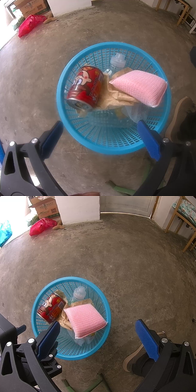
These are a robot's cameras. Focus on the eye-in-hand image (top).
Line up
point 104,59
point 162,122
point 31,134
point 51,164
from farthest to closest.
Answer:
point 31,134
point 51,164
point 104,59
point 162,122

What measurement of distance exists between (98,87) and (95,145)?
0.114 m

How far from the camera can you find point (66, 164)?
0.330 metres

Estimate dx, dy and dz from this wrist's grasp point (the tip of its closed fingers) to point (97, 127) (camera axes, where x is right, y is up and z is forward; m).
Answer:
(-0.007, -0.053, 0.130)

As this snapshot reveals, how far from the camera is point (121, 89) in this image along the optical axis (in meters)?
0.177

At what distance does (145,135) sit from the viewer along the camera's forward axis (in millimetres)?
80

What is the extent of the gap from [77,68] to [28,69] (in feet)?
1.553

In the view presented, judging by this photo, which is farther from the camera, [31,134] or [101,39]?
[101,39]

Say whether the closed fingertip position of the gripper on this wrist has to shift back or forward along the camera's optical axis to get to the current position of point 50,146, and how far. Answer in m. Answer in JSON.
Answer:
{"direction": "back", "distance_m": 0.056}

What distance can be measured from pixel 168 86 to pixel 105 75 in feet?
0.497

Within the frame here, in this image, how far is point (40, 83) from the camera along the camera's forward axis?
42.1 cm

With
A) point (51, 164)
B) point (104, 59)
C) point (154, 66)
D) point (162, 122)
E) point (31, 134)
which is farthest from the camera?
point (31, 134)

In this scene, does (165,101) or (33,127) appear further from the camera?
(33,127)

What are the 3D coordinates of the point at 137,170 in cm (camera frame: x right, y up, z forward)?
(18.0, -34.2, 30.3)

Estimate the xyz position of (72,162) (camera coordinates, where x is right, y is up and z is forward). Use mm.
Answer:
(-115, -290, 331)

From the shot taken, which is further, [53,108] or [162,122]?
[53,108]

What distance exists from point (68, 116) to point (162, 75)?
8.89 inches

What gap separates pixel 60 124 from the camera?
104mm

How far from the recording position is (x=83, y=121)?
22.5 centimetres

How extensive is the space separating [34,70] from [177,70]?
0.882 m

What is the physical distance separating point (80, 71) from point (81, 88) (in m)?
0.047

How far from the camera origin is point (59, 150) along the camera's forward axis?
0.346 meters

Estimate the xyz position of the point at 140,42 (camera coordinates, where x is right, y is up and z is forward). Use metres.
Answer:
(0.260, 0.336, 0.448)

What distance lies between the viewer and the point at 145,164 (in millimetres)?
308

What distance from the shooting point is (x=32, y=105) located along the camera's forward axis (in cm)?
39.9

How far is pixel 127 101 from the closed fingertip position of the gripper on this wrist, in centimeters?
7.3

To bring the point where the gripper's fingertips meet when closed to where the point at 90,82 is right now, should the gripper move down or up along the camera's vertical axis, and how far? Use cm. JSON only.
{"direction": "up", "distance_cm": 6.3}
